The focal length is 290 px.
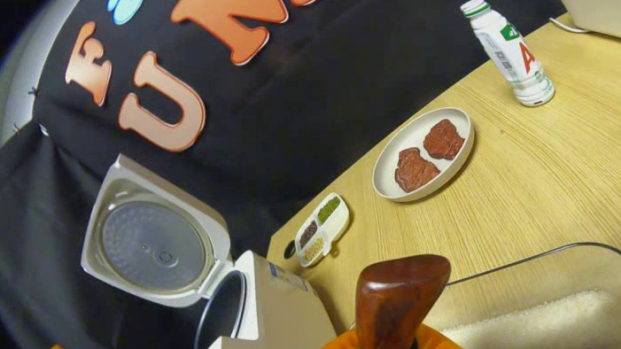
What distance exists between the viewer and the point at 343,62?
0.610 metres

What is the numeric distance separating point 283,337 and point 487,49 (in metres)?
0.453

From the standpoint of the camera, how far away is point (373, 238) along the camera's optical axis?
43.6 centimetres

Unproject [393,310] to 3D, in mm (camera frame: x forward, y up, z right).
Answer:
(78, -49, 25)

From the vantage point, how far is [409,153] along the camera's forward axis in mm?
483

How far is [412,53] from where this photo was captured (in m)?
0.569

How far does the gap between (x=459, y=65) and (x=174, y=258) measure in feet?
2.421

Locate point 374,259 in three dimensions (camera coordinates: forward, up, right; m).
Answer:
(0.397, -0.144, 0.091)

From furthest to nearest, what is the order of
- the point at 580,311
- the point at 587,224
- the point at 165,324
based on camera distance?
the point at 165,324, the point at 587,224, the point at 580,311

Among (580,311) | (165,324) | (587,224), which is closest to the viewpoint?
(580,311)

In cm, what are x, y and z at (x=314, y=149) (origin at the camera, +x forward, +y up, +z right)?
(76.3, 7.7, 0.8)

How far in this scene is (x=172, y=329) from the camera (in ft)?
2.791

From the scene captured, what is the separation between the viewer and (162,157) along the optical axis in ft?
2.711

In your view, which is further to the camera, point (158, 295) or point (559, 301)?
point (158, 295)

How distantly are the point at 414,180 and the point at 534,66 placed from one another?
0.271 metres

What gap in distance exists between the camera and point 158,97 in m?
0.705

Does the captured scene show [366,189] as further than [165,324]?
No

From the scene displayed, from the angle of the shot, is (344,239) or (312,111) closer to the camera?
(344,239)

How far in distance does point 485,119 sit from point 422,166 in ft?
0.466

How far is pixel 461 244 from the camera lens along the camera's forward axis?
0.918ft

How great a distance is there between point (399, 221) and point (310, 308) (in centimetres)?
19.9

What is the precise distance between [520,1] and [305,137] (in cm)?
68.8

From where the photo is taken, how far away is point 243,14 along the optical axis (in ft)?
1.823
